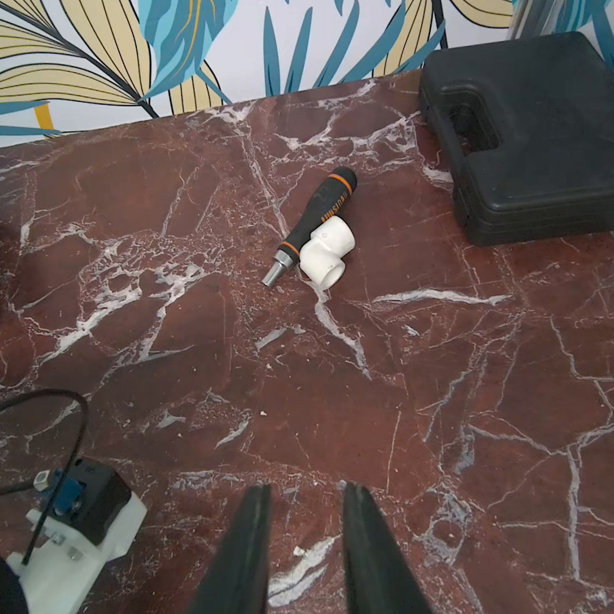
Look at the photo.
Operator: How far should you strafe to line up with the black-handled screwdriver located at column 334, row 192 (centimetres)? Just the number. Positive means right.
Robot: +3.0
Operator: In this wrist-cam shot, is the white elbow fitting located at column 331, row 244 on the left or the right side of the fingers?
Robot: right
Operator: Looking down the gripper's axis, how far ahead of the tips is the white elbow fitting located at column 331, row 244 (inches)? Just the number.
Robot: 11.5
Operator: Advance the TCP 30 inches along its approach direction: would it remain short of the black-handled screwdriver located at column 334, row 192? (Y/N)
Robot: N
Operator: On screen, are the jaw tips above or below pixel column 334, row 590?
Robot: above
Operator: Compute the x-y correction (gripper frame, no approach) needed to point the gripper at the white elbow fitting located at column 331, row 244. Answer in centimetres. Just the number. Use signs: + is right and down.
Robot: +2.4, +4.5
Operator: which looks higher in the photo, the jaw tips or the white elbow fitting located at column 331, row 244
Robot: the white elbow fitting located at column 331, row 244
